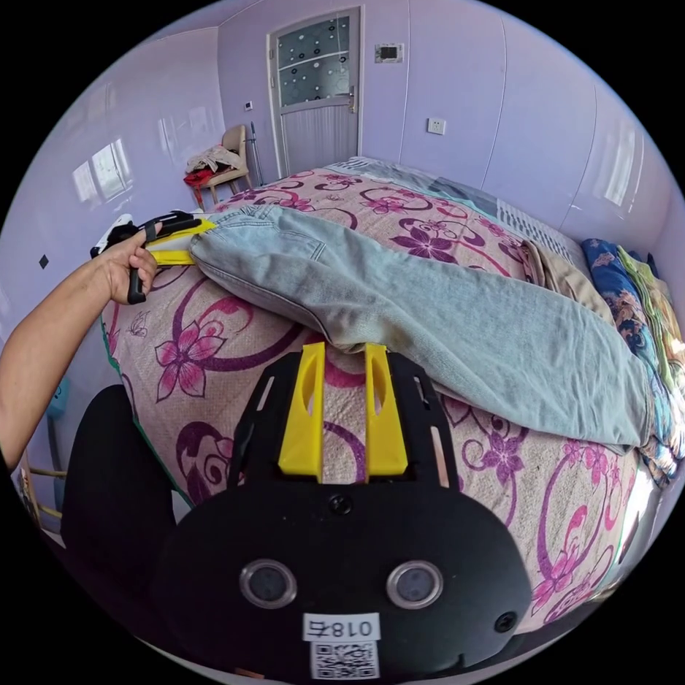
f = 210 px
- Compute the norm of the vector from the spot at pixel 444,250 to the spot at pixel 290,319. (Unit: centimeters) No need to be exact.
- Roughly 34 centimeters.
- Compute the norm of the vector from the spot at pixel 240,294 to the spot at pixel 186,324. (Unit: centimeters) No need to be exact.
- Roughly 9 centimeters.
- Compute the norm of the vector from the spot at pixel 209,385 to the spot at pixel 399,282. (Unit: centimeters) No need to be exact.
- Roughly 29 centimeters.
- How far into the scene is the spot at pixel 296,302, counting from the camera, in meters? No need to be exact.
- Depth: 0.22 meters.
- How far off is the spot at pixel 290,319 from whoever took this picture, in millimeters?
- Looks like 257 millimeters.
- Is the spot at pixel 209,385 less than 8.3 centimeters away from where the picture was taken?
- no
